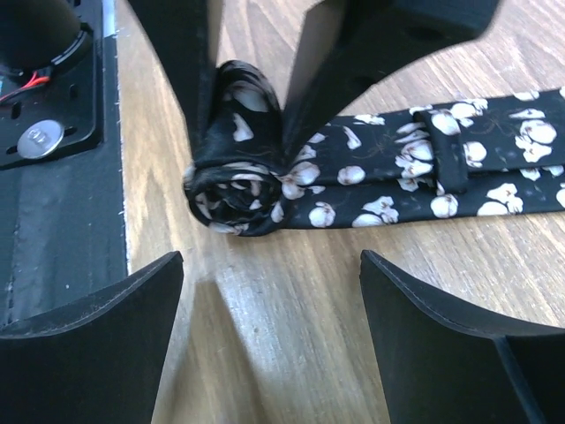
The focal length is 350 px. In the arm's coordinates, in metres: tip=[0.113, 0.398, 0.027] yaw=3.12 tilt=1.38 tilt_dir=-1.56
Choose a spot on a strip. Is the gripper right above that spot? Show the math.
Strip: pixel (441, 172)
Going straight down, the gripper lands at: (275, 270)
Error right in the image: about 0.076 m
Error up in the image: about 0.034 m
Image right, in the arm's axes = (cos(yaw), sin(yaw)) = (cos(3.12), sin(3.12)) = (-1.000, 0.022)
Image up, in the arm's axes = (-sin(yaw), cos(yaw)) = (-0.022, -1.000)
Move = error right * image right + error up * image up = 0.076 * (-1.000, 0.022) + 0.034 * (-0.022, -1.000) = (-0.077, -0.032) m
Target = tip + move = (0.113, 0.398) + (-0.077, -0.032) = (0.036, 0.366) m
Distance to move = sqrt((-0.077)^2 + (-0.032)^2) = 0.083 m
Lined up (within 0.02 m)? 0.083 >= 0.02, so no
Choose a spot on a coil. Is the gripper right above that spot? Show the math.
Coil: pixel (231, 181)
Going straight down, the gripper lands at: (275, 270)
Error right in the image: about -0.009 m
Error up in the image: about 0.020 m
Image right, in the arm's axes = (cos(yaw), sin(yaw)) = (cos(3.12), sin(3.12)) = (-1.000, 0.022)
Image up, in the arm's axes = (-sin(yaw), cos(yaw)) = (-0.022, -1.000)
Move = error right * image right + error up * image up = -0.009 * (-1.000, 0.022) + 0.020 * (-0.022, -1.000) = (0.009, -0.020) m
Target = tip + move = (0.113, 0.398) + (0.009, -0.020) = (0.122, 0.378) m
Distance to move = sqrt(0.009^2 + (-0.020)^2) = 0.022 m
Lined up (within 0.02 m)? 0.022 >= 0.02, so no
